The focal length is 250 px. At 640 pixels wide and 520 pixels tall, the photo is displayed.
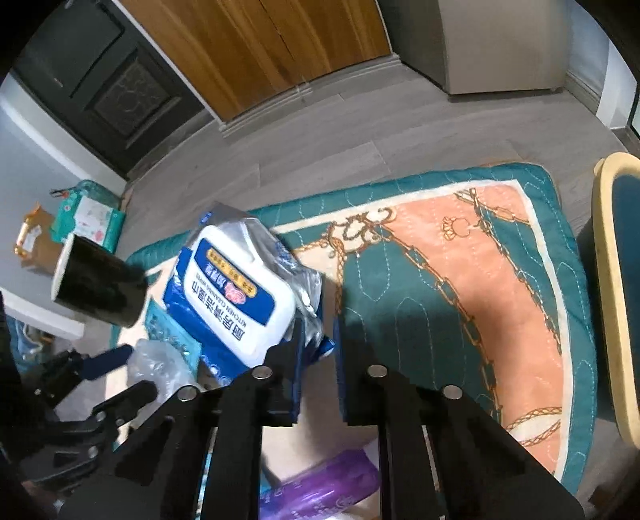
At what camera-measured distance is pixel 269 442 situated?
0.134 m

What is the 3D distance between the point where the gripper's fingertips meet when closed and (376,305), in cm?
3.8

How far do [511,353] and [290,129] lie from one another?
29.00 inches

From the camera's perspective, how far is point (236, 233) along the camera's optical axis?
6.03 inches

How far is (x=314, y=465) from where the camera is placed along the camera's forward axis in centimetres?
11.8

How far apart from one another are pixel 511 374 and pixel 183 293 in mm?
225

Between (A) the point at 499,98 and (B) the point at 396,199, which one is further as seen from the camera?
(A) the point at 499,98

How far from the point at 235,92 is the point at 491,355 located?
2.696ft

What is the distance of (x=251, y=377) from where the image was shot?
0.074 metres

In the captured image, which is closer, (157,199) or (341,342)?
(341,342)

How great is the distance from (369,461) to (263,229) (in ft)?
0.499

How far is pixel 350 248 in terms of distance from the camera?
0.165m

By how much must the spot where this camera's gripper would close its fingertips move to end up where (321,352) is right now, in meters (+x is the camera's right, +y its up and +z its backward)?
(0.000, -0.016, -0.012)

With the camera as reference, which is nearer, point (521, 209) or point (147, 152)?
point (521, 209)

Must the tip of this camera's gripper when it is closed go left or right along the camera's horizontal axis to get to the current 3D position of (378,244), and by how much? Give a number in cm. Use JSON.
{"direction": "right", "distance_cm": 3.6}

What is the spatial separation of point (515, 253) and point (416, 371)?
95mm

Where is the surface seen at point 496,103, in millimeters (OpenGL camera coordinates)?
(483, 443, -436)

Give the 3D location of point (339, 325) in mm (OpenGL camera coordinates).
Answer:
(9, -28, -114)

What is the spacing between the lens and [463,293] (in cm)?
12.6

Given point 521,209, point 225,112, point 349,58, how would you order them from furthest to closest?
point 225,112, point 349,58, point 521,209

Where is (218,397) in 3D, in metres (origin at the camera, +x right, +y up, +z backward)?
(-0.035, -0.045, -0.070)

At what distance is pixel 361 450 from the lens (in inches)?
3.98

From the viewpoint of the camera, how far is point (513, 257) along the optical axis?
117 millimetres

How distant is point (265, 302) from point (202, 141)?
1.032 metres

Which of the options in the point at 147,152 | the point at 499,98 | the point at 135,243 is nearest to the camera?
the point at 499,98

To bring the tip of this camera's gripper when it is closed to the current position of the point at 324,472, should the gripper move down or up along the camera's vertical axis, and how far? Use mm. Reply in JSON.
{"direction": "down", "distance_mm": 71}

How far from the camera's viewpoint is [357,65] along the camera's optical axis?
57.2cm
